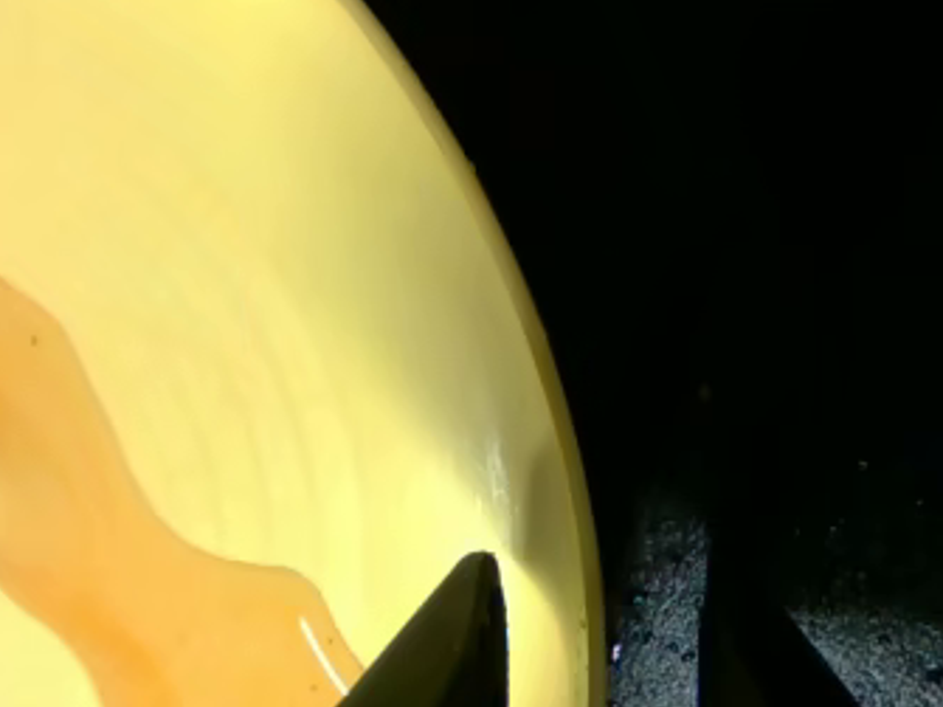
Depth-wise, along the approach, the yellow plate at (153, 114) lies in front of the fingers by 33mm.
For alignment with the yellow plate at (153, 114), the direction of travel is left.
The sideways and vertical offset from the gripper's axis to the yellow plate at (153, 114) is 51mm to the left and 47mm up.
